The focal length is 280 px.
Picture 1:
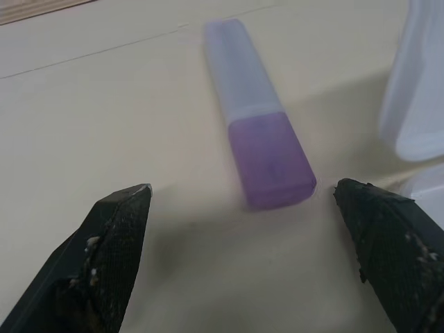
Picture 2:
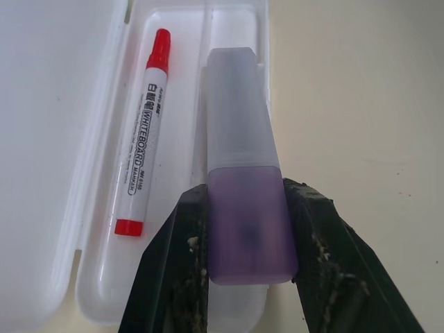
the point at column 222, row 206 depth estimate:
88 millimeters
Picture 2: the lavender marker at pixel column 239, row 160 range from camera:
99 millimeters
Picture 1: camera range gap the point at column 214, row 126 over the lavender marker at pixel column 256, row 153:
30 millimeters
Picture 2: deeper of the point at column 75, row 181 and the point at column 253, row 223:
the point at column 75, row 181
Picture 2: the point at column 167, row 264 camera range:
60 millimeters
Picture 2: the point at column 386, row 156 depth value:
157 millimeters
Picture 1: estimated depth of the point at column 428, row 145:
85 millimeters
